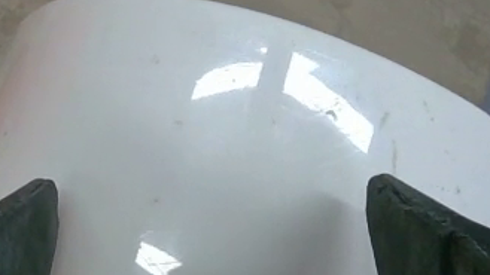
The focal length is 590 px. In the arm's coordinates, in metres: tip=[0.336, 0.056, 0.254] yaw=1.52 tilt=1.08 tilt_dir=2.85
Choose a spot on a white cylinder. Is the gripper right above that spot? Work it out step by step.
White cylinder: pixel (212, 137)
Going straight down, the gripper lands at: (202, 184)
Offset right in the image ≈ 0.003 m
Offset up in the image ≈ 0.013 m
Image right, in the arm's axes = (cos(yaw), sin(yaw)) = (cos(1.52), sin(1.52)) = (0.051, 0.999)
Image up, in the arm's axes = (-sin(yaw), cos(yaw)) = (-0.999, 0.051)
Move = offset right · image right + offset up · image up = 0.003 · (0.051, 0.999) + 0.013 · (-0.999, 0.051) = (-0.013, 0.004) m
Target = tip + move = (0.336, 0.056) + (-0.013, 0.004) = (0.323, 0.060) m
Distance to move = √((-0.013)² + 0.004²) = 0.014 m
Lined up (within 0.02 m)? 0.014 < 0.02, so yes
